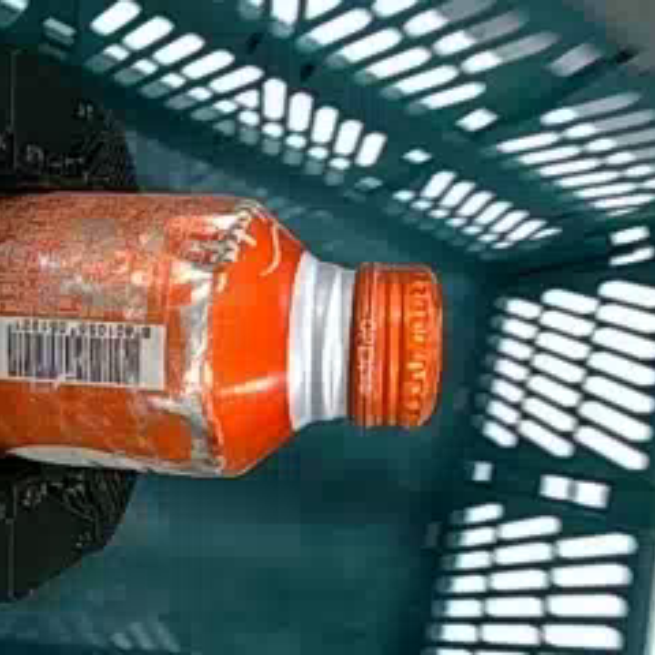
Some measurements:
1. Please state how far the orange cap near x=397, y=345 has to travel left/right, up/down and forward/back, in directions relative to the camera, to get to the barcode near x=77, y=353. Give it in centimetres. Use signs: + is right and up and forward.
-6.7, -0.1, -0.8
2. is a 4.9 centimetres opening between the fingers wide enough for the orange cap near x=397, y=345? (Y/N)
Y
